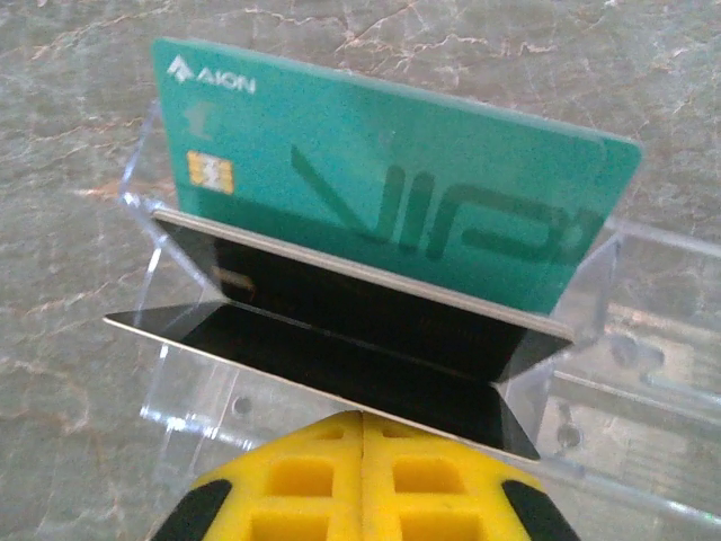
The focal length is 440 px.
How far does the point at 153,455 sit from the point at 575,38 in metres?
0.257

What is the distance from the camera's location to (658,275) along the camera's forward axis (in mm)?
174

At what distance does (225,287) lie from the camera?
0.120m

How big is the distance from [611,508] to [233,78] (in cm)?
18.1

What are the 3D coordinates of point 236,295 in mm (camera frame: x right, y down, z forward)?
(-36, 8, 124)

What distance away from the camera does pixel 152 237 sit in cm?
19.4

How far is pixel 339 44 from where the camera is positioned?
21.0cm

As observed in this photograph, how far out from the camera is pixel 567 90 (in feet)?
0.646

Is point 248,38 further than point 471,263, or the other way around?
point 248,38

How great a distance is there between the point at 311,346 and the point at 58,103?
19.7cm

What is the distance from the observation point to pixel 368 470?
67 millimetres

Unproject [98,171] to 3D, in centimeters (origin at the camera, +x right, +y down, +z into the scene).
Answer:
(-12.4, -4.4, 20.3)

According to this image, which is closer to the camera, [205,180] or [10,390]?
[205,180]

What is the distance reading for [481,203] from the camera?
0.082 meters

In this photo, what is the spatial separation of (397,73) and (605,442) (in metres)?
0.177

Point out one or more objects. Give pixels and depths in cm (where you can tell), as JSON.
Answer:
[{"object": "teal credit card", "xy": [382, 169], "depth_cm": 8.4}, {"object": "clear acrylic rack", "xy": [632, 337]}, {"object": "black credit card", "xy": [371, 303], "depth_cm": 9.2}]

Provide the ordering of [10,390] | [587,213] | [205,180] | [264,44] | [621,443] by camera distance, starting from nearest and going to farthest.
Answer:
[587,213]
[205,180]
[621,443]
[10,390]
[264,44]

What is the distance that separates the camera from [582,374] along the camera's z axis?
16.7 cm
